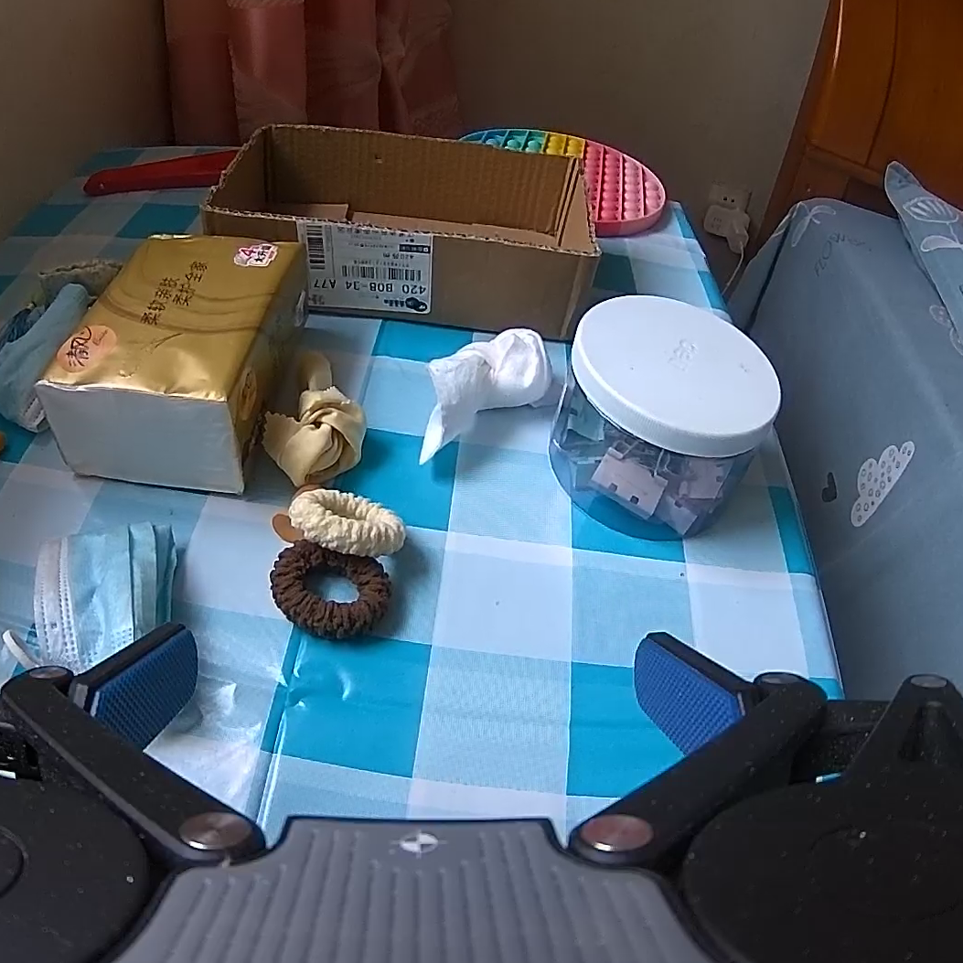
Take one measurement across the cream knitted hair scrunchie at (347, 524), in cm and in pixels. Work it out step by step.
Actual size ≈ 4.7 cm
Edge pixels: (290, 504), (404, 542)
Size in pixels = √((404 − 290)² + (542 − 504)²) = 120 px
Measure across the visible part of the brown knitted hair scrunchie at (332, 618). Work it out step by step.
Actual size ≈ 4.7 cm
Edge pixels: (270, 577), (387, 608)
Size in pixels = √((387 − 270)² + (608 − 577)²) = 121 px
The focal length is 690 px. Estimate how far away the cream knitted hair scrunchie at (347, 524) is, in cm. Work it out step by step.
Distance = focal length × actual size / size in pixels = 690 × 4.7 / 120 = 27.0 cm
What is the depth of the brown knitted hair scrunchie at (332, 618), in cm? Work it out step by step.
Distance = focal length × actual size / size in pixels = 690 × 4.7 / 121 = 26.8 cm
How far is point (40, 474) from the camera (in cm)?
30.5
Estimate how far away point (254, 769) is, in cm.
22.2
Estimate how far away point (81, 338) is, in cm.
28.1
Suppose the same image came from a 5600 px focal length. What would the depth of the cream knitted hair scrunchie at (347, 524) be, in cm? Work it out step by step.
Distance = focal length × actual size / size in pixels = 5600 × 4.7 / 120 = 219.3 cm
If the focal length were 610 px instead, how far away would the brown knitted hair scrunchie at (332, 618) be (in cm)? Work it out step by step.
Distance = focal length × actual size / size in pixels = 610 × 4.7 / 121 = 23.7 cm
